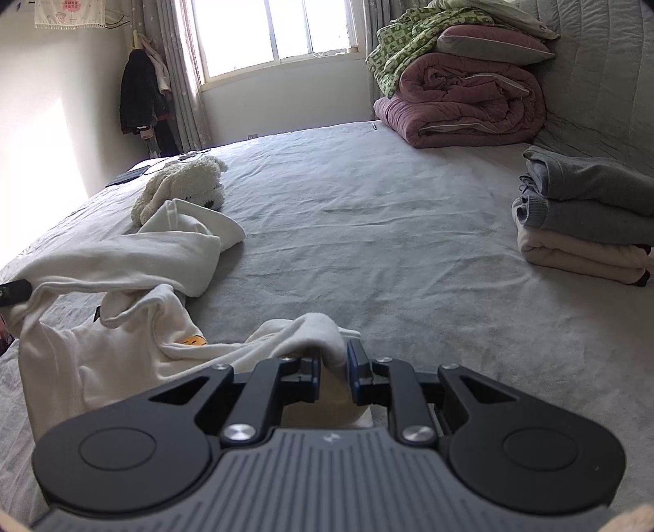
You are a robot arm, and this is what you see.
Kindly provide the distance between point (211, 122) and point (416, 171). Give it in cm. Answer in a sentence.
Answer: It comes to 233.3 cm.
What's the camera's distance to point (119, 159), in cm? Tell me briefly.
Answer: Around 196.8 cm.
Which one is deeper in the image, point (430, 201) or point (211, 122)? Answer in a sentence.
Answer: Point (211, 122) is farther.
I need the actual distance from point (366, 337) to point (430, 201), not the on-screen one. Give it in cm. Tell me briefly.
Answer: About 31.2 cm.
